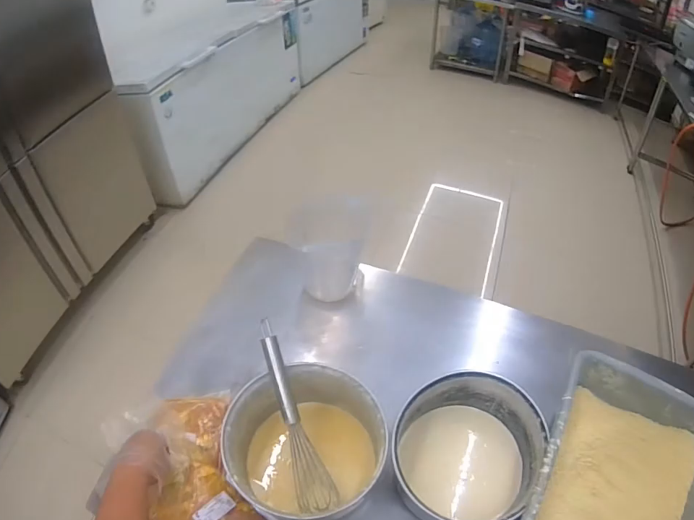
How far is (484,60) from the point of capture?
13.182 feet

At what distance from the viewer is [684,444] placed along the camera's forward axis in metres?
0.58

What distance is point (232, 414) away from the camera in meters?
0.61

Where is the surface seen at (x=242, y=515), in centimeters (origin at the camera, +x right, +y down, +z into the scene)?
(-16.3, 38.1, 57.9)

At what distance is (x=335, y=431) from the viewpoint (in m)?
0.69

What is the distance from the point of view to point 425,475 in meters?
0.64

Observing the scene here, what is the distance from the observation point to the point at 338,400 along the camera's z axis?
2.121 ft

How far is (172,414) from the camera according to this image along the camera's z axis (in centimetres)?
68.0

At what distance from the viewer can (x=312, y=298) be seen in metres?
0.95

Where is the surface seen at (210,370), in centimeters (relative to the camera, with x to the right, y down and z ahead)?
(-26.2, 20.5, 80.1)

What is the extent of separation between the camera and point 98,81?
65.16 inches
